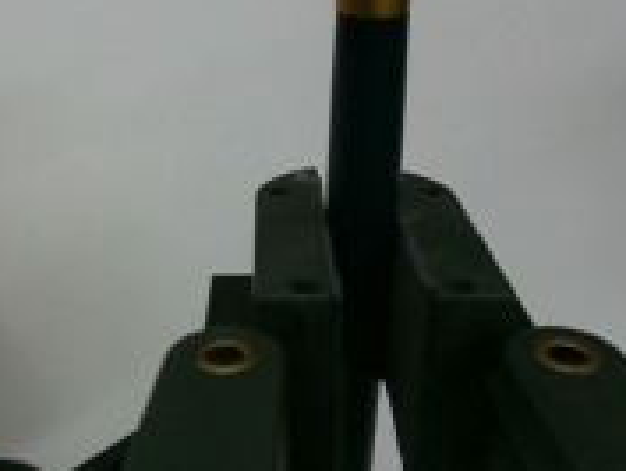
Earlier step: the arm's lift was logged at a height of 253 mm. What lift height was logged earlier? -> 253 mm
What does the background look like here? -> Plain and pale grey
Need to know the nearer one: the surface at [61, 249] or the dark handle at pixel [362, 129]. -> It looks like the dark handle at pixel [362, 129] is nearer.
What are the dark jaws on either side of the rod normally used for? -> Gripping and holding objects
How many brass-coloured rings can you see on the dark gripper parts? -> There are two brass-coloured rings.
